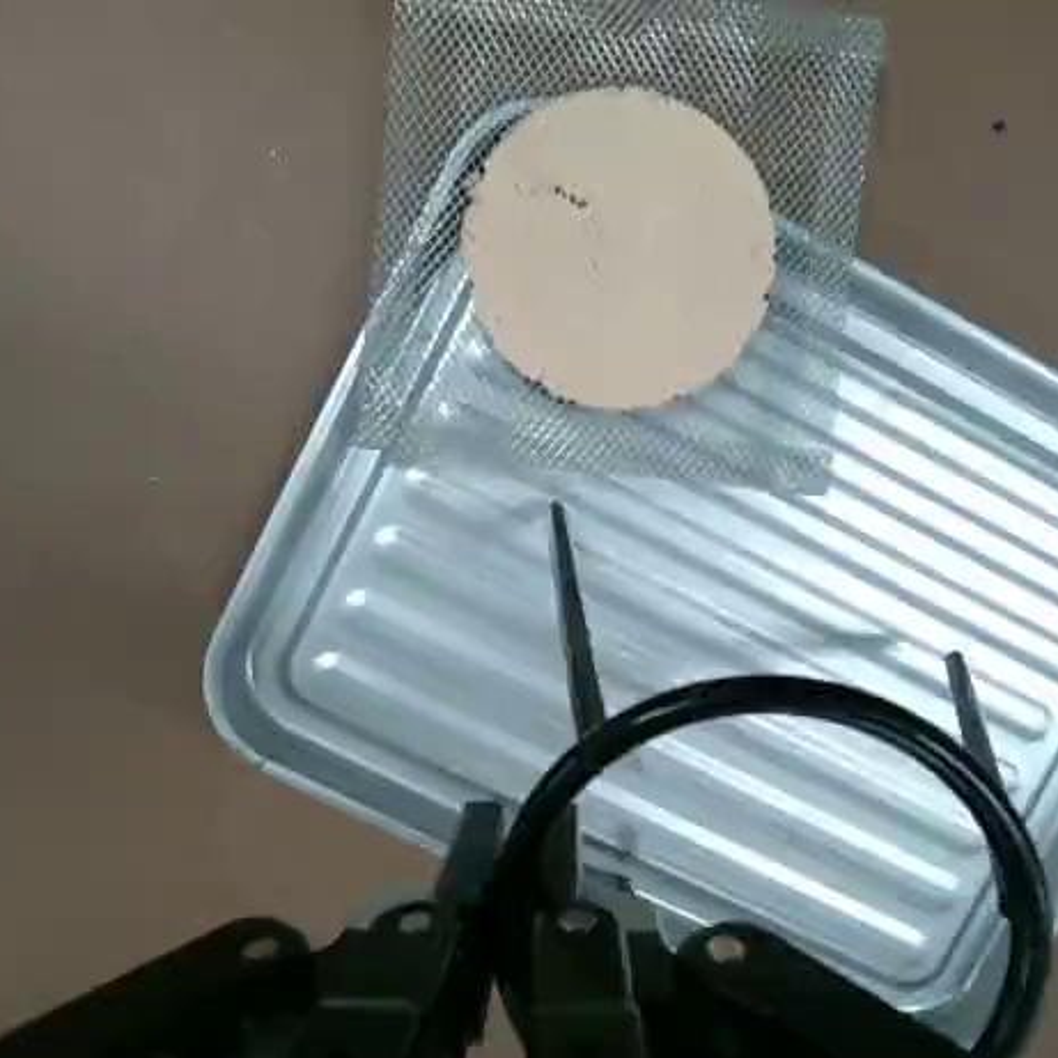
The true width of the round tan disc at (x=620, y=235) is 0.08 m.
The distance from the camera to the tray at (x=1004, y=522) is 0.26 m.
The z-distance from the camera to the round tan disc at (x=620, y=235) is 0.24 m.
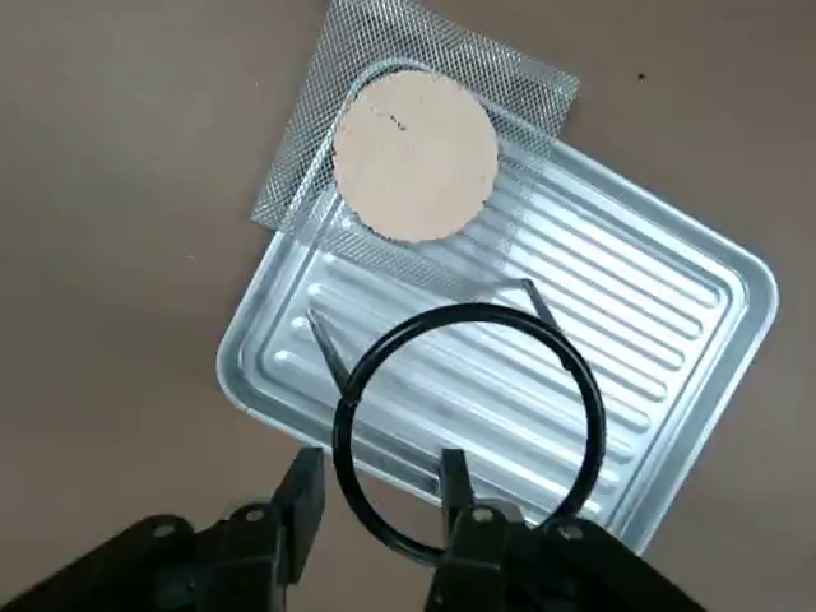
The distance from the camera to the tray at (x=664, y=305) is 0.28 m.
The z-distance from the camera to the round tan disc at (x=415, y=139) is 0.25 m.
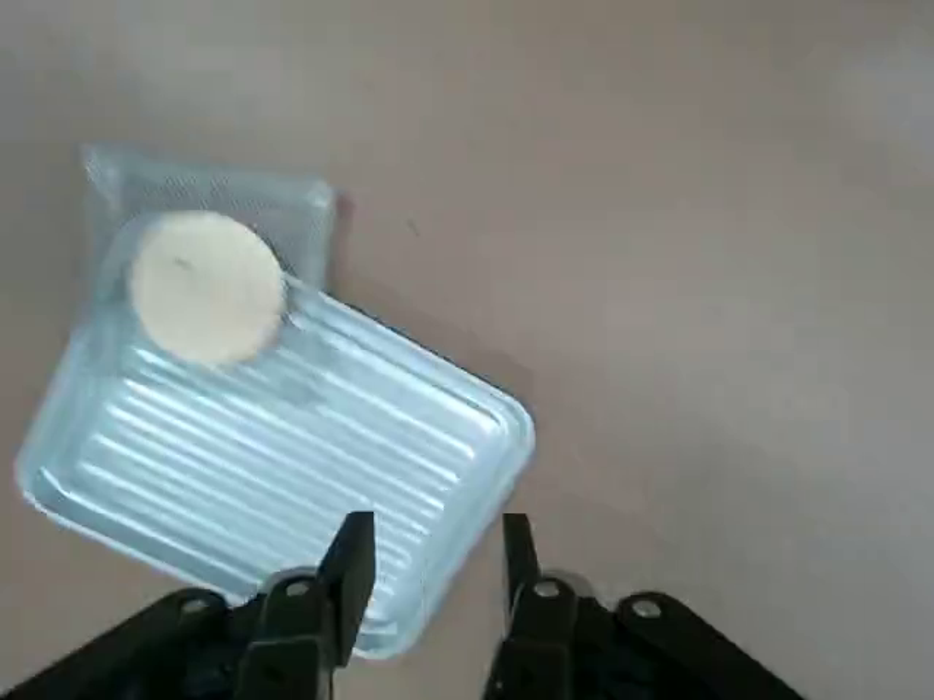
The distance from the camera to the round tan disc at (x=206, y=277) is 0.31 m.
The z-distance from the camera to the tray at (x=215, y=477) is 0.35 m.
